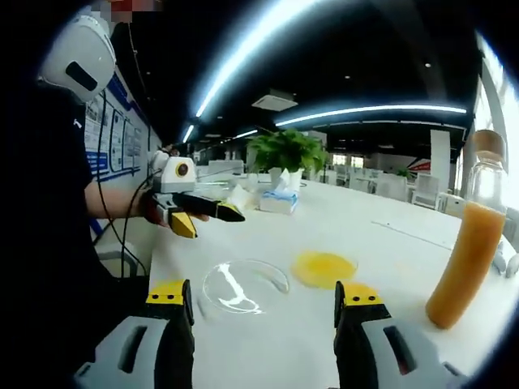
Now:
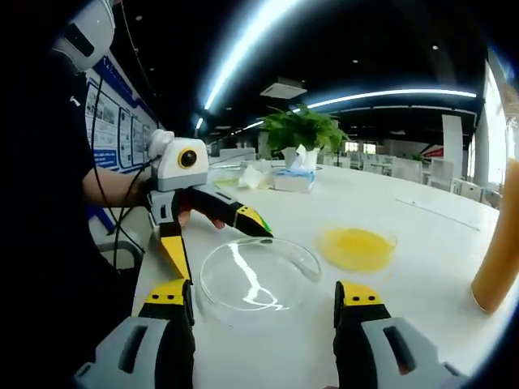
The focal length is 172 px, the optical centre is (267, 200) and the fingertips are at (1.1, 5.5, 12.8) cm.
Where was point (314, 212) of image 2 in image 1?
[292, 235]
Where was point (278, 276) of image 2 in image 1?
[257, 290]
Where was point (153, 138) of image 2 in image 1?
[156, 156]
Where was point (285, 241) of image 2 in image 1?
[264, 263]
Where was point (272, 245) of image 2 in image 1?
[253, 266]
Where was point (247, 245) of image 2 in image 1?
[234, 264]
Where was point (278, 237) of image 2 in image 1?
[258, 259]
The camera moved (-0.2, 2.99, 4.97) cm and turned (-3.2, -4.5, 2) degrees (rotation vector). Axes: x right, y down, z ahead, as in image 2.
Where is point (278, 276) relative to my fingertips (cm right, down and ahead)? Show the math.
Match in image 1: (257, 290)
Lens distortion: small
Corrected for the turn = (257, 290) rotated by (3.2, 4.5, -2) degrees = (274, 278)
Disparity in x = 274 - 278 = -4 px, too small to triangulate
Estimated depth ≈ 14.7 cm
Right of the camera ≈ 1.0 cm
Down from the camera ≈ 7.0 cm
From the fingertips = (right, down, depth) - fingertips = (1.0, 7.0, 14.7) - (1.1, 5.5, 12.8) = (-0.1, 1.5, 1.9) cm
Would closing now pinch that exact spot? no
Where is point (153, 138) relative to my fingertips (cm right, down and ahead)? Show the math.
Match in image 1: (156, 156)
Lens distortion: too large to triangulate
Estimated depth ≈ 17.7 cm
Right of the camera ≈ -14.8 cm
Down from the camera ≈ -8.1 cm
From the fingertips = (right, down, depth) - fingertips = (-14.8, -8.1, 17.7) - (1.1, 5.5, 12.8) = (-15.9, -13.6, 4.9) cm
Would closing now pinch that exact spot? no
